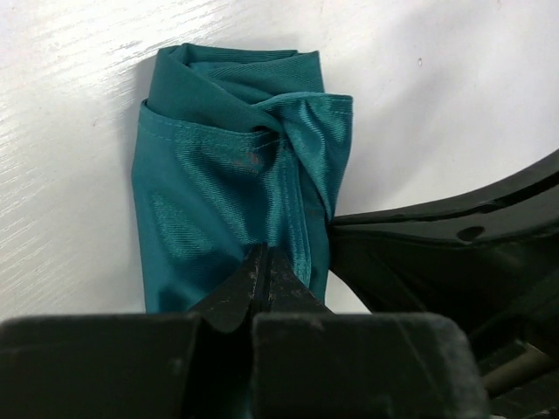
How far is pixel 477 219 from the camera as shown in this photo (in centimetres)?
12.1

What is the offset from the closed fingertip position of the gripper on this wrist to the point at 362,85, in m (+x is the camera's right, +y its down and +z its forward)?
(0.051, -0.089, 0.041)

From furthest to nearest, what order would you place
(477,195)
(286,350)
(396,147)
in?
(396,147) → (477,195) → (286,350)

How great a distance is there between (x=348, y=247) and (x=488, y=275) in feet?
0.193

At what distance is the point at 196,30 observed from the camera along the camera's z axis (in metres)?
0.136

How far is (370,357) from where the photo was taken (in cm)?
3.1

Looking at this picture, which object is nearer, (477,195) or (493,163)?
(477,195)

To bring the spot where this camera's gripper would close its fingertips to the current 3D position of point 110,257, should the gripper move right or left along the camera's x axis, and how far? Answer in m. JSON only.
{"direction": "left", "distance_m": 0.065}

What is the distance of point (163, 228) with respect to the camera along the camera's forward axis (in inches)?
5.28

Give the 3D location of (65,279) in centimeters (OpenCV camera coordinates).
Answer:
(-8.6, 2.6, 13.4)

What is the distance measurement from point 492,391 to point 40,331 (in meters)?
0.139

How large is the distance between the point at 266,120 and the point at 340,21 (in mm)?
84

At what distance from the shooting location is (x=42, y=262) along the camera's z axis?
0.128m

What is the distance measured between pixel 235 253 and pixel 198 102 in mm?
59

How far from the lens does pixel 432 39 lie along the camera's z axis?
213 millimetres

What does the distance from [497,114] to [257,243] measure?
0.828 feet

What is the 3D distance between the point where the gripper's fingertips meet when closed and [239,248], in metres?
0.016

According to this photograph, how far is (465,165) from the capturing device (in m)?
0.274

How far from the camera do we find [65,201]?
0.127 metres

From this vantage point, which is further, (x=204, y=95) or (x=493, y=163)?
(x=493, y=163)

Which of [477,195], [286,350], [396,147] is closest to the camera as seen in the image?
[286,350]

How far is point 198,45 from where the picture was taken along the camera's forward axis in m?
0.134

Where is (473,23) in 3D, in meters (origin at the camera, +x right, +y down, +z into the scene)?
(0.131, -0.131, 0.230)

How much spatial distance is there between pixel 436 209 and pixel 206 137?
95mm

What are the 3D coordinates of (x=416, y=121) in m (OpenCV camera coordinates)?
(0.089, -0.061, 0.225)

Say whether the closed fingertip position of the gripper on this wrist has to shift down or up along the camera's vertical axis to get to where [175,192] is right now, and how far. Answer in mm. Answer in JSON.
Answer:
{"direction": "up", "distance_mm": 25}
